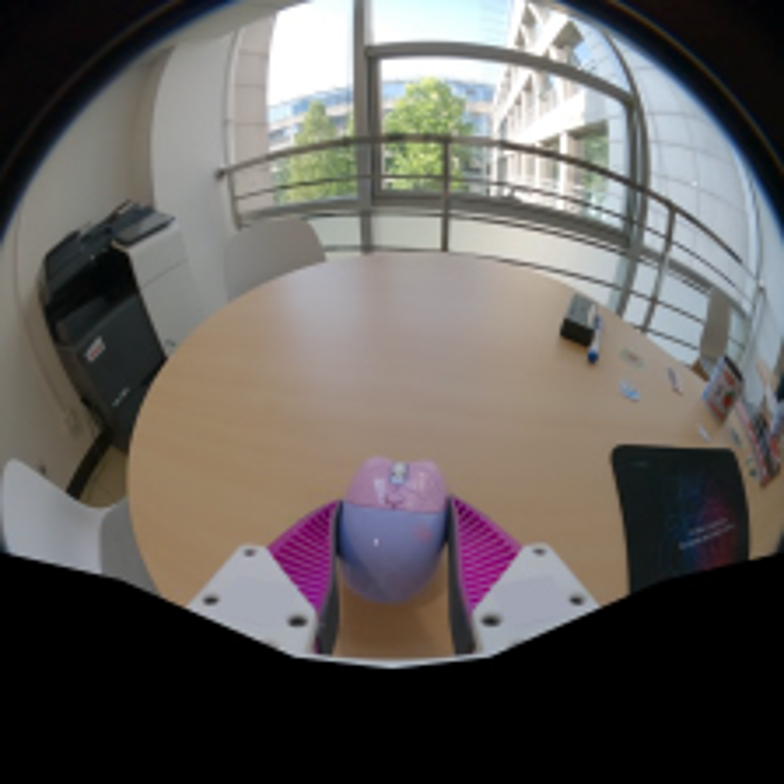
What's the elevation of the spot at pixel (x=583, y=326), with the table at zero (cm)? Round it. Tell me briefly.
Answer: The spot at pixel (x=583, y=326) is 3 centimeters above the table.
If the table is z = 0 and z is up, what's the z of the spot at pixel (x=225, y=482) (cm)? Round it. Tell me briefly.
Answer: The spot at pixel (x=225, y=482) is 0 centimeters above the table.
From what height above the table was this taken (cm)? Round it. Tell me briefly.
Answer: The lens's height over the table is 21 centimeters.
